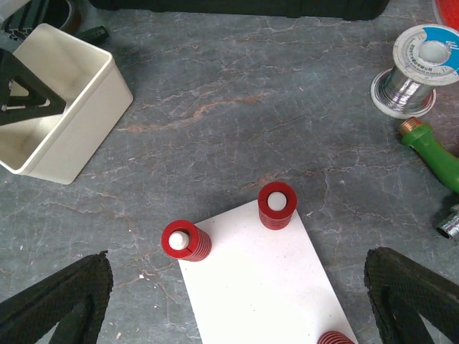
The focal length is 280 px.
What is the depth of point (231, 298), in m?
0.24
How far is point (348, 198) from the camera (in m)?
0.27
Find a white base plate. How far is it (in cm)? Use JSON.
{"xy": [251, 287], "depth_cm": 24.4}
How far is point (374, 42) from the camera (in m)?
0.32
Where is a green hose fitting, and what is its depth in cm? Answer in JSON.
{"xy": [430, 154], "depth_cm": 25.6}
